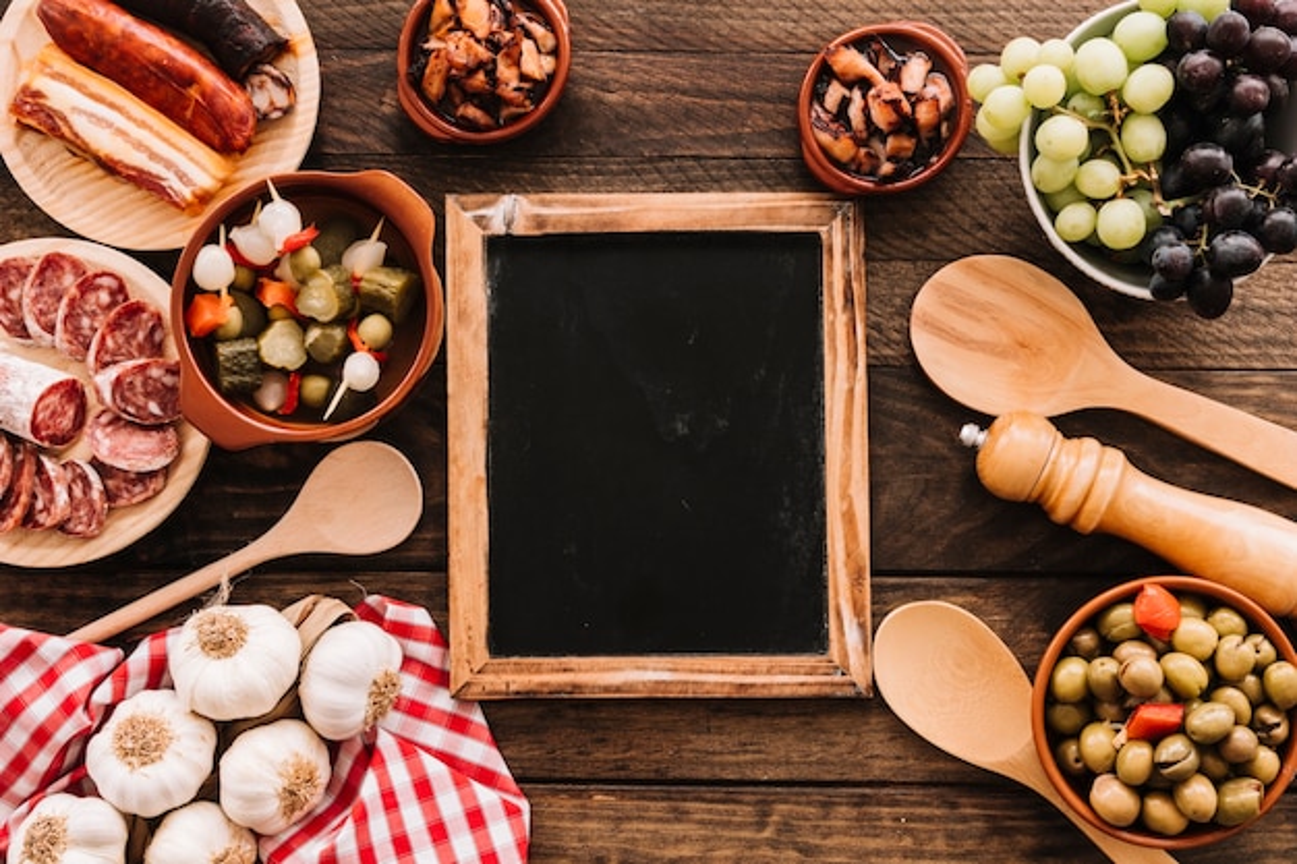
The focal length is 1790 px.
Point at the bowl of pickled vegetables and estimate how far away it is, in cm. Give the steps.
Position in the image: (307, 307)
Edge pixels: (199, 429), (411, 189)
Size in the image = sqrt((411 - 199)**2 + (429 - 189)**2) = 320 px
True size ~ 14.1 cm
Distance = focal length * true size / size in the image = 1790 * 14.1 / 320 = 78.9 cm
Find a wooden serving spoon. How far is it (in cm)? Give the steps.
Position in the image: (309, 525)
Edge pixels: (69, 637), (417, 475)
Size in the image = sqrt((417 - 69)**2 + (637 - 475)**2) = 384 px
True size ~ 17.6 cm
Distance = focal length * true size / size in the image = 1790 * 17.6 / 384 = 82.0 cm
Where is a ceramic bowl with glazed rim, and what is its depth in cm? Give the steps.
Position in the image: (407, 326)
Edge pixels: (216, 444), (409, 187)
Size in the image = sqrt((409 - 216)**2 + (444 - 187)**2) = 321 px
True size ~ 14.1 cm
Distance = focal length * true size / size in the image = 1790 * 14.1 / 321 = 78.6 cm
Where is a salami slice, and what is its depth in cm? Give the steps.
Position in the image: (48, 293)
Edge pixels: (32, 338), (65, 253)
Size in the image = sqrt((65 - 32)**2 + (338 - 253)**2) = 91 px
True size ~ 4.1 cm
Distance = focal length * true size / size in the image = 1790 * 4.1 / 91 = 80.6 cm
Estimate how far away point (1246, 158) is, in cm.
74.6
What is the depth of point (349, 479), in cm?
82.3
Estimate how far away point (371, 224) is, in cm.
80.4
